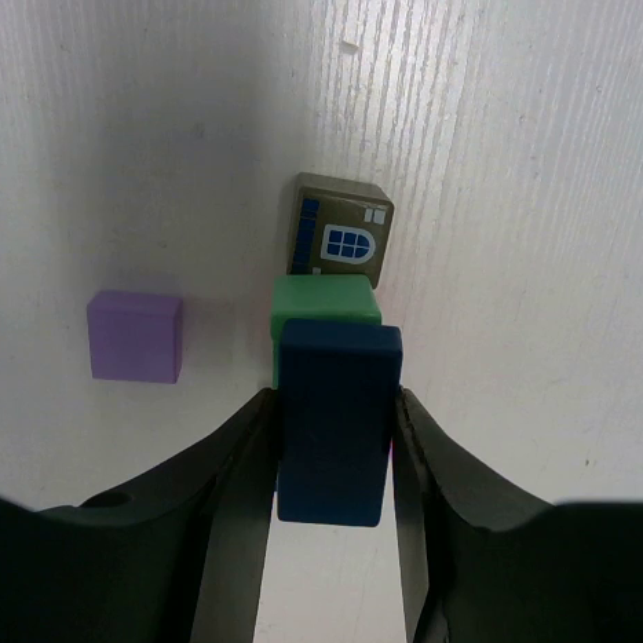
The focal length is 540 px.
Q1. Sweeping the gripper from the image's right edge toward its left edge, which object does it meet first, the dark blue block at <339, 368> or the plain purple cube at <134, 329>?
A1. The dark blue block

Q2. After exchanging the two side halves of this picture, would the left half contain the plain purple cube at <134, 329>?
A2. No

